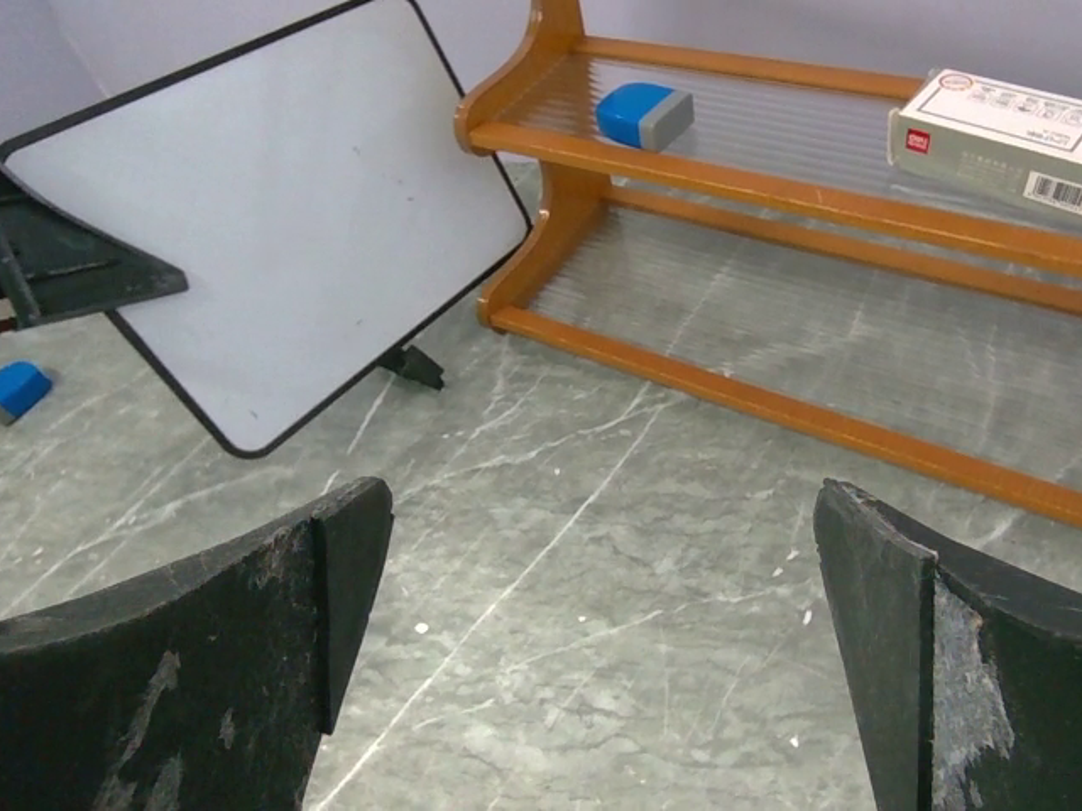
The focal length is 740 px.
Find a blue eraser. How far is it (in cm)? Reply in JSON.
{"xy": [641, 114], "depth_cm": 44.2}
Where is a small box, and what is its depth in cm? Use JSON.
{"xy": [1025, 144], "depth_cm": 35.3}
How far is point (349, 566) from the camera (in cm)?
12.9
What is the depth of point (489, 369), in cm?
57.0
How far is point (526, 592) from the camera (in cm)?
44.6
